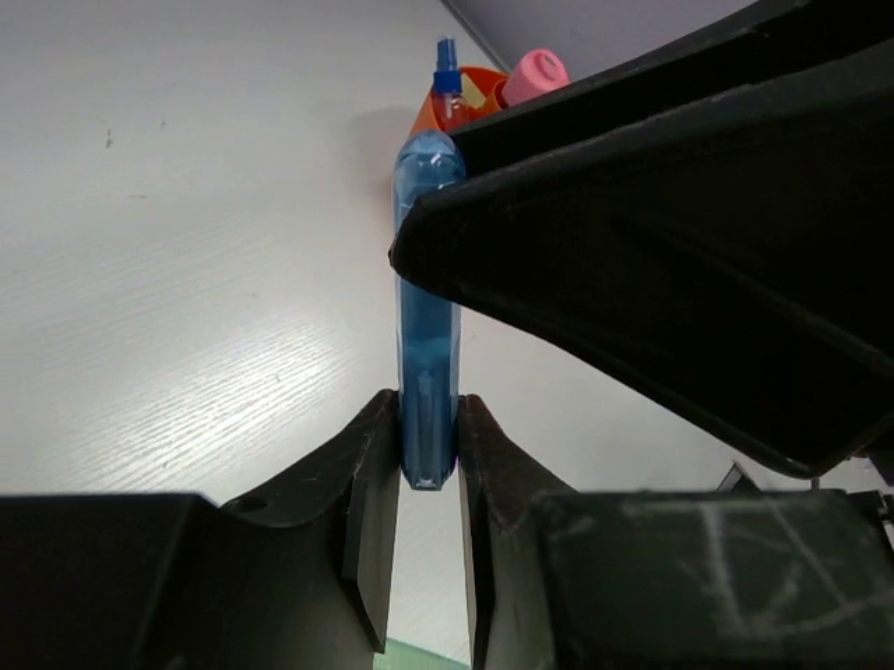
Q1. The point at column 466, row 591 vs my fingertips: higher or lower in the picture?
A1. lower

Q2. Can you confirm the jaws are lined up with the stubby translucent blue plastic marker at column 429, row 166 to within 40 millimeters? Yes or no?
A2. no

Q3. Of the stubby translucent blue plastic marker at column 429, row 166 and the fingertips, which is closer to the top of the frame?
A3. the stubby translucent blue plastic marker at column 429, row 166

